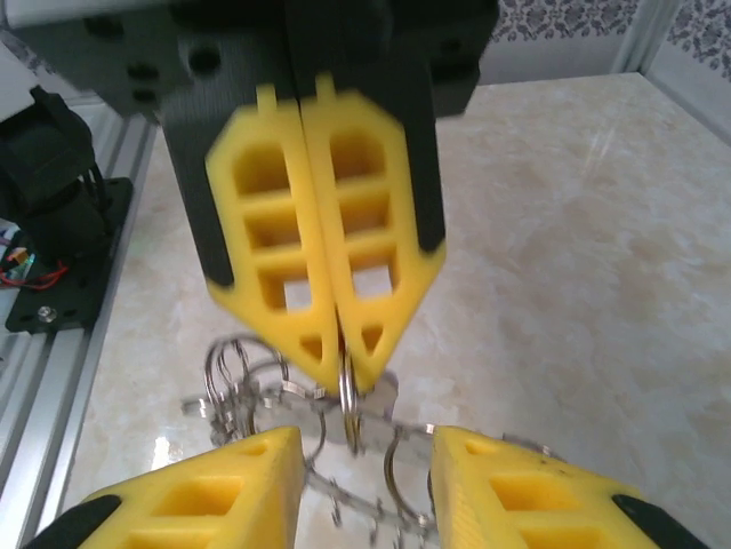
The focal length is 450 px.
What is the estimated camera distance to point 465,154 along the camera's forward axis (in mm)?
540

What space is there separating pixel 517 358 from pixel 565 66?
22.91 inches

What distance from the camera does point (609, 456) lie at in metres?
0.306

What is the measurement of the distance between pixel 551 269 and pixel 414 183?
1.203ft

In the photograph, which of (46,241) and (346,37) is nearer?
(346,37)

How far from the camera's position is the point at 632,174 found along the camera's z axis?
1.687ft

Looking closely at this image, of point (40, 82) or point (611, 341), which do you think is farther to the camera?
point (40, 82)

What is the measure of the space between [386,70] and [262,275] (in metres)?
0.047

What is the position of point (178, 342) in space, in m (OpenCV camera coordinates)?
(-0.153, 0.052, 0.367)

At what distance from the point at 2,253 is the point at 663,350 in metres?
0.607

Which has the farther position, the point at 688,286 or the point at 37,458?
the point at 688,286

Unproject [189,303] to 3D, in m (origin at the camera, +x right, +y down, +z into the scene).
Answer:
(-0.155, 0.021, 0.393)

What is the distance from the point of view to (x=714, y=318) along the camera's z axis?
380 millimetres

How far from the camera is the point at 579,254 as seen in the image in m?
0.431

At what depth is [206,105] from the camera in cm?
8.5

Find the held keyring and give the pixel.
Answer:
(350, 395)

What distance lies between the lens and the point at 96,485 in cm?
29.5

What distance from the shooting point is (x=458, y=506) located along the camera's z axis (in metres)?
0.071
